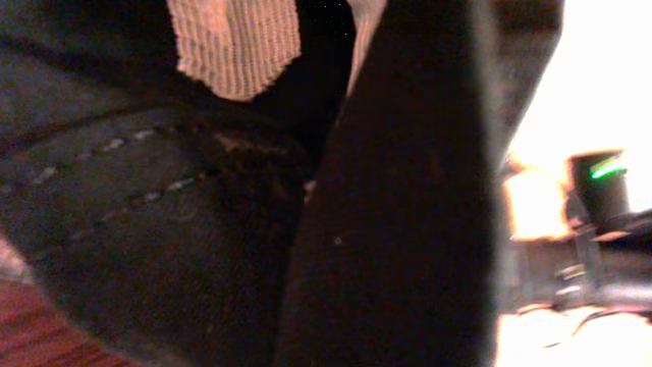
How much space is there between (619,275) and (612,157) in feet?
0.30

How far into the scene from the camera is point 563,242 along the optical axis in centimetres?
27.0

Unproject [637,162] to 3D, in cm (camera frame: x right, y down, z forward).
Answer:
(24.6, -1.7, 26.0)

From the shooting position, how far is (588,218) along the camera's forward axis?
0.875ft

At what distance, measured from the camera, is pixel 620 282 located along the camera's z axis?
0.25m

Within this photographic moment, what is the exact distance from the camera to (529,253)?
0.28 metres

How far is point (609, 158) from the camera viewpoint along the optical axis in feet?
0.86

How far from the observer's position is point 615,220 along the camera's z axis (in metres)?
0.26

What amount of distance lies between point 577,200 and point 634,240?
0.153ft

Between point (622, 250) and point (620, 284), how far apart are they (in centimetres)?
2.7

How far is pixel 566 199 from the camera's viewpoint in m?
0.28

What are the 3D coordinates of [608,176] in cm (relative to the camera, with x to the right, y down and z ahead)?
(22.5, -0.6, 26.2)

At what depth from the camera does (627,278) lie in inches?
9.78

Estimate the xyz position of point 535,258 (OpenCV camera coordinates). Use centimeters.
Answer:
(17.2, 6.1, 27.2)

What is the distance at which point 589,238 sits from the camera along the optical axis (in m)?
0.26
